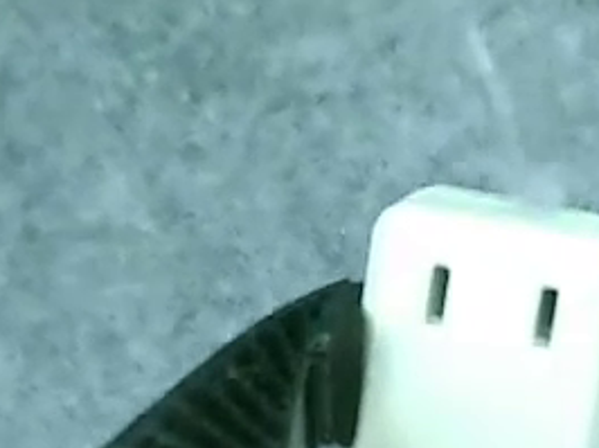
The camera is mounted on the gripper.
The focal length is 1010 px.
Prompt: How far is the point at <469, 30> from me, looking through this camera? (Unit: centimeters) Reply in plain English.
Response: The distance from the camera to the point at <469, 30> is 11.5 centimeters.

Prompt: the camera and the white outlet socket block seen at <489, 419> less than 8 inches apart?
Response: yes

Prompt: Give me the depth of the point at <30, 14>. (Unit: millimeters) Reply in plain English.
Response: The range from the camera to the point at <30, 14> is 142 millimeters.

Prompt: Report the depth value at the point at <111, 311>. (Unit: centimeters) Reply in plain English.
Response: Measured from the camera, the point at <111, 311> is 14.8 centimeters away.

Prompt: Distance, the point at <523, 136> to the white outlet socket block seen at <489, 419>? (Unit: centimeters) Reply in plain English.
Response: As the crow flies, the point at <523, 136> to the white outlet socket block seen at <489, 419> is 3.2 centimeters.

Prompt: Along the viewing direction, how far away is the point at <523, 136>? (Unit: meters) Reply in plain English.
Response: The camera is separated from the point at <523, 136> by 0.115 meters.

